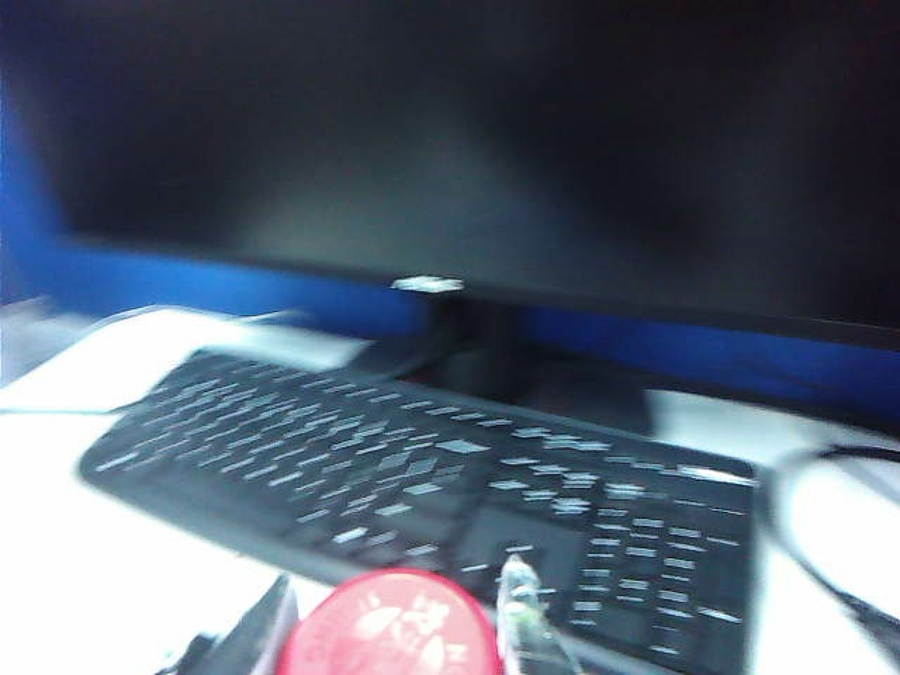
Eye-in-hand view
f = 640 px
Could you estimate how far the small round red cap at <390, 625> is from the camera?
3.4 in, roughly.

